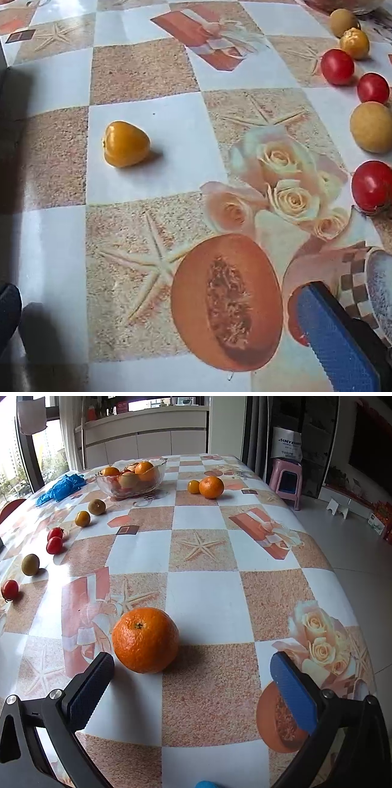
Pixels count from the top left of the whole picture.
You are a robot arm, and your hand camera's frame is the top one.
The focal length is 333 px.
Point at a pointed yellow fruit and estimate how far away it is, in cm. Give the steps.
Location: (125, 145)
Edges: (102, 144), (151, 144)
Apparent size = 151 − 102 = 49 px
True size ≈ 2.1 cm
Distance = focal length × true size ÷ apparent size = 333 × 2.1 ÷ 49 = 14.3 cm
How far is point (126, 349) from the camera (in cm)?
10.6
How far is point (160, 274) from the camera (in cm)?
12.2
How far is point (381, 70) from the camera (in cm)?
19.8
